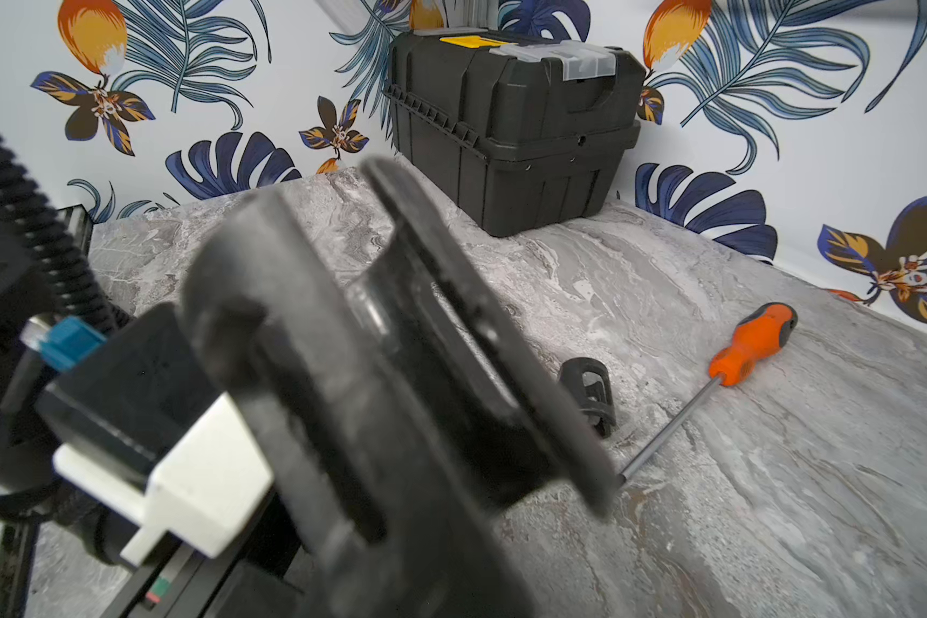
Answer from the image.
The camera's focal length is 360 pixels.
how much distance between gripper fingers and the screwdriver at (762,331)
Use inches. A rough figure will do.
approximately 14 inches
